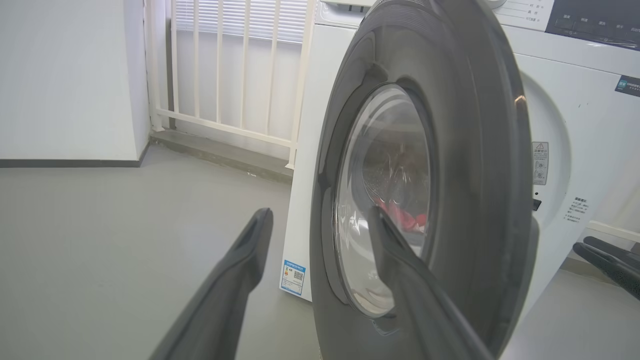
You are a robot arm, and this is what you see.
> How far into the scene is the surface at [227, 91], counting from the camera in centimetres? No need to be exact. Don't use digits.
one hundred sixty-five centimetres
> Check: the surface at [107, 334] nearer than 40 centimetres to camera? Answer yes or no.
no
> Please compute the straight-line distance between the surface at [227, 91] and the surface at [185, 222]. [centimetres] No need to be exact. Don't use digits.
one hundred two centimetres
